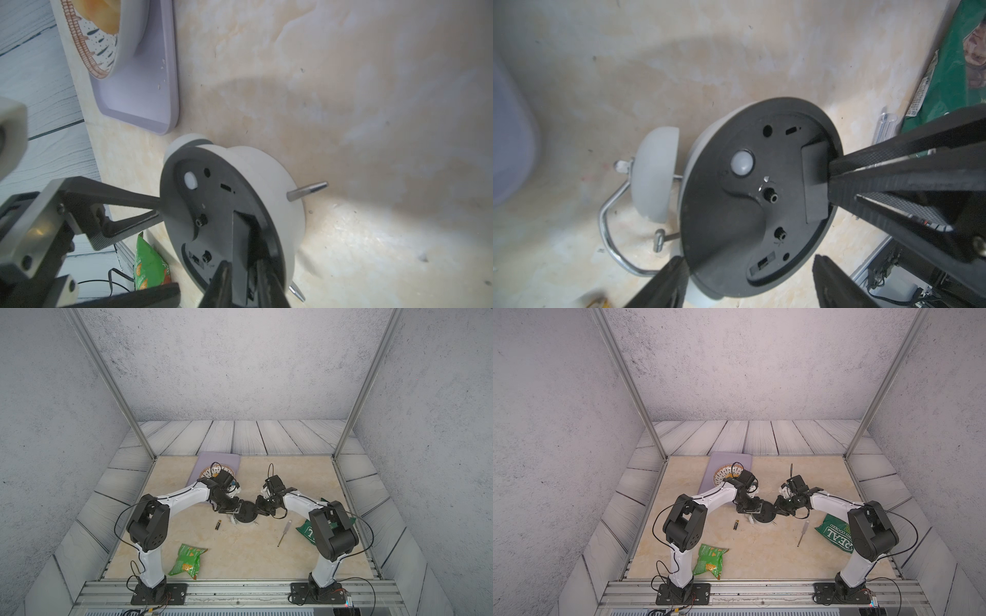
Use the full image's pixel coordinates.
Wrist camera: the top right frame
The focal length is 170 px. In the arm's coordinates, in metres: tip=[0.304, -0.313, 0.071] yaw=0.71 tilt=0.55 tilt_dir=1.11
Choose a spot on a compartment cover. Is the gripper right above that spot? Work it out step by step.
Compartment cover: pixel (813, 184)
Spot straight below the gripper: (712, 211)
Offset right in the picture ~ 0.042 m
Offset up in the picture ~ 0.036 m
Picture right, in the arm's axes = (cos(yaw), sin(yaw)) = (cos(0.71), sin(0.71)) = (0.758, 0.652)
Picture up, in the arm's axes = (-sin(yaw), cos(yaw)) = (-0.652, 0.758)
Move = offset right * picture right + offset up * picture up = 0.042 * (0.758, 0.652) + 0.036 * (-0.652, 0.758) = (0.008, 0.055) m
Goal = tip + move = (0.304, -0.313) + (0.008, 0.055) = (0.312, -0.258) m
Distance to move = sqrt(0.008**2 + 0.055**2) = 0.056 m
Lined up (within 0.02 m)? 0.056 >= 0.02, so no
